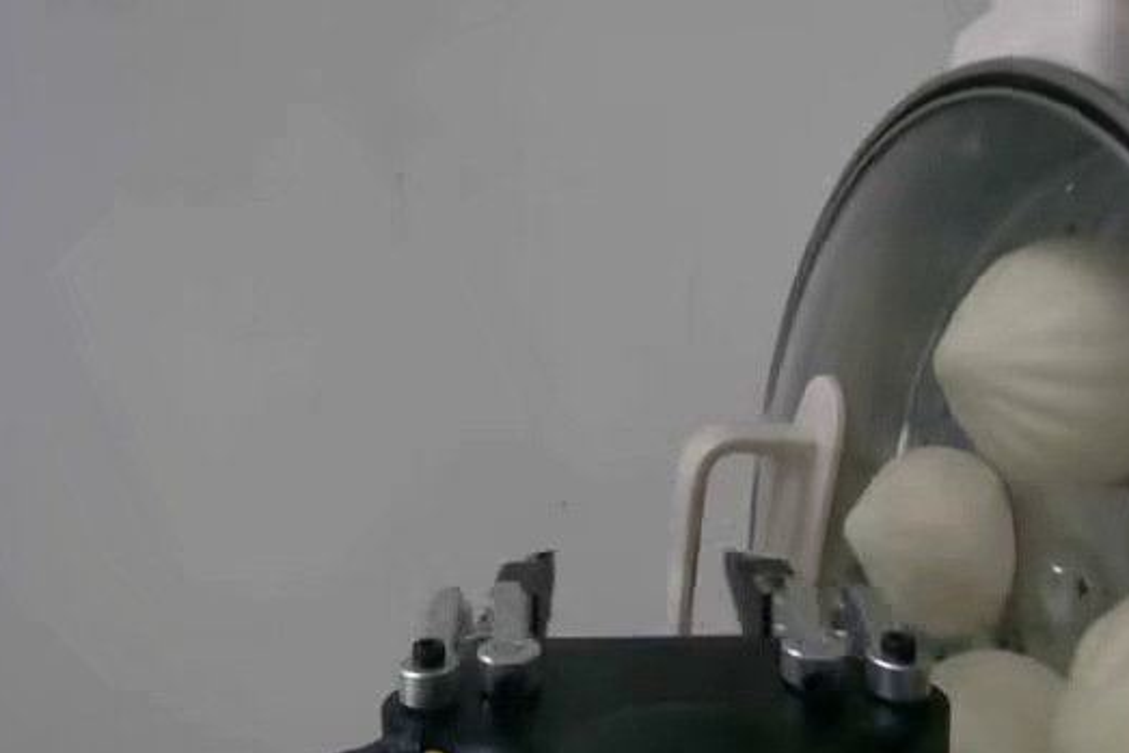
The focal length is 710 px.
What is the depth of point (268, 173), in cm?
51.2
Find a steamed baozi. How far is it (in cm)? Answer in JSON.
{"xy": [1065, 354], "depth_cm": 19.9}
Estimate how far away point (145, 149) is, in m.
0.510
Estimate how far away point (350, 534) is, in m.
0.542
